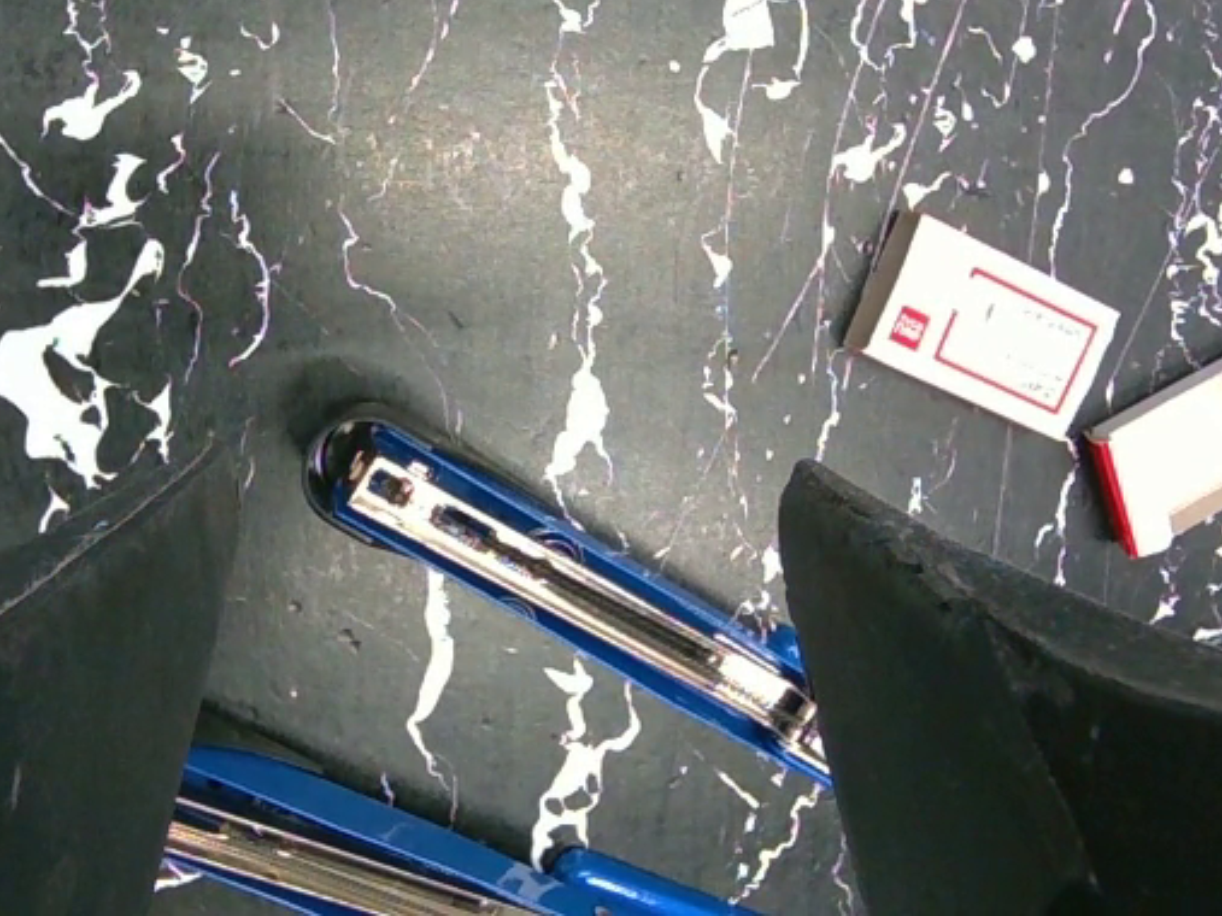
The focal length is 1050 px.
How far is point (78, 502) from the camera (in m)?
0.242
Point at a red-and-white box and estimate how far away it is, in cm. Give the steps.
Location: (972, 324)
Endpoints: (952, 392), (1011, 260)
Apparent size = sqrt((1011 - 952)**2 + (392 - 260)**2) = 145 px
Physical size ~ 3.8 cm
Distance from the camera = focal length * physical size / apparent size = 1050 * 3.8 / 145 = 27.5 cm
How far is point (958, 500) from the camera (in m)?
0.293
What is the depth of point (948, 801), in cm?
9.1
